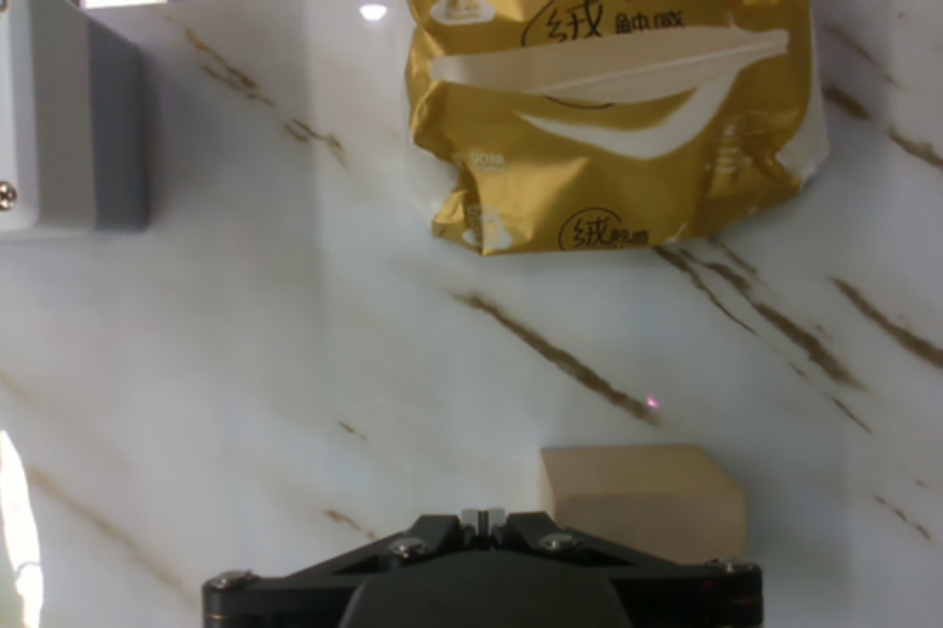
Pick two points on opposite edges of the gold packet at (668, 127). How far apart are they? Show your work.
Actual size ≈ 13.3 cm
Edge pixels: (411, 127), (823, 127)
Size in pixels = 823 - 411 = 412 px
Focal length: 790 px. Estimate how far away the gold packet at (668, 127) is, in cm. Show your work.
Depth = focal length * actual size / size in pixels = 790 * 13.3 / 412 = 25.5 cm
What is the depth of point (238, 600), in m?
0.113
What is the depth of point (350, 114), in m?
0.290
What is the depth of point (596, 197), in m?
0.261
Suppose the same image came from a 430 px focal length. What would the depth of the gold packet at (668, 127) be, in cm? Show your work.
Depth = focal length * actual size / size in pixels = 430 * 13.3 / 412 = 13.9 cm
